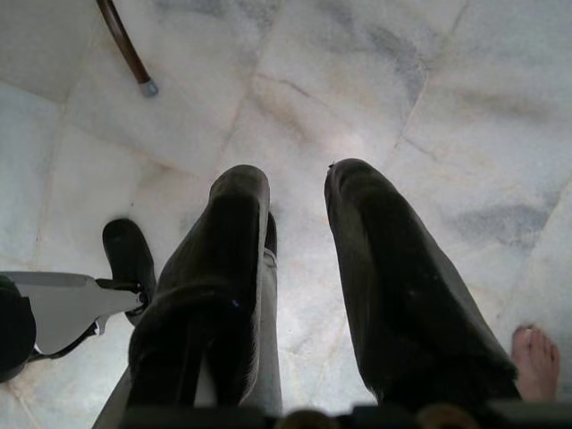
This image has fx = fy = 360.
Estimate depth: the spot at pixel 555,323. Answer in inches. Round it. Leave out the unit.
27
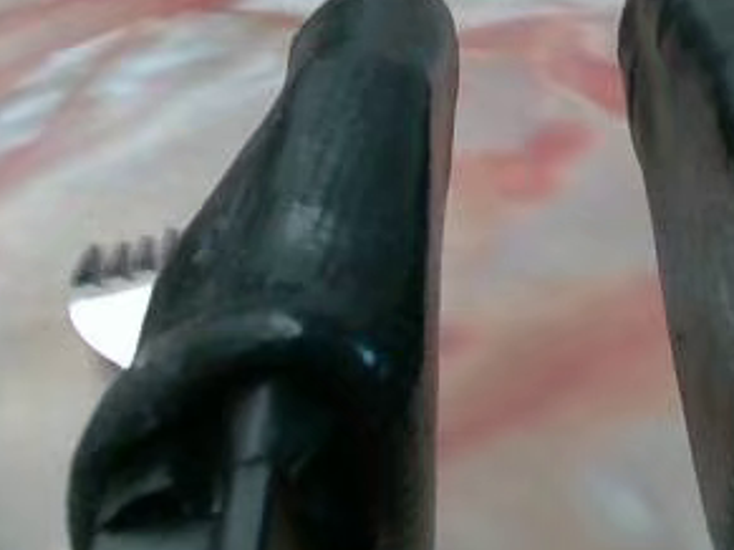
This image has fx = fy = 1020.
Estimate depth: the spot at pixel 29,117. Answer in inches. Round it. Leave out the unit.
13
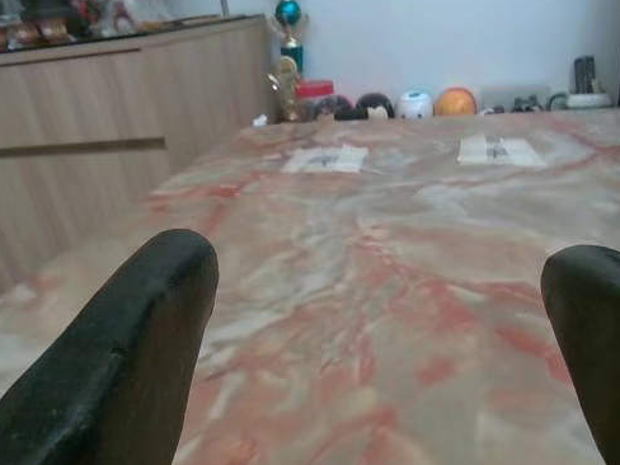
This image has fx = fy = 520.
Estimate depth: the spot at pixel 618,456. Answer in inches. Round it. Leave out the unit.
3
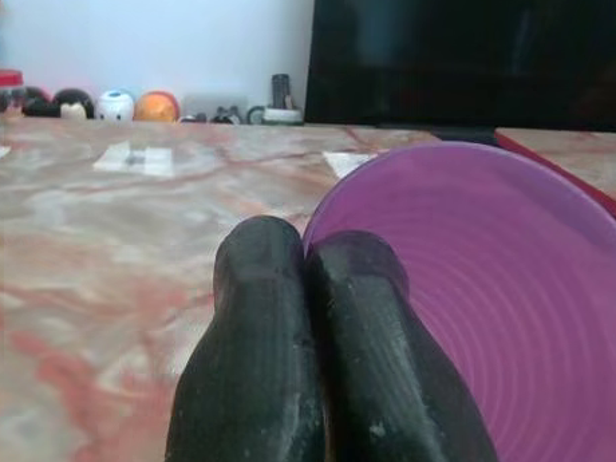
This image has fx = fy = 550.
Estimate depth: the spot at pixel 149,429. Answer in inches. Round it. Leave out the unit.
11
